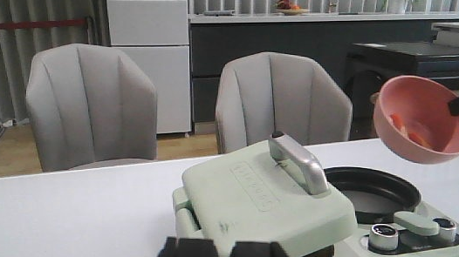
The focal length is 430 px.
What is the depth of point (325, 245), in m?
0.46
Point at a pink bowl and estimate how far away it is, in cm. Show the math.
Pixel: (414, 98)
Endpoints: (386, 82), (454, 157)
Apparent span = sqrt((454 - 386)^2 + (157 - 82)^2) = 101 px
True span ≈ 12.9 cm
Depth = focal length * true span / apparent span = 430 * 12.9 / 101 = 54.9 cm
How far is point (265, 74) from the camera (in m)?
1.51
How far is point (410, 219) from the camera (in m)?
0.52
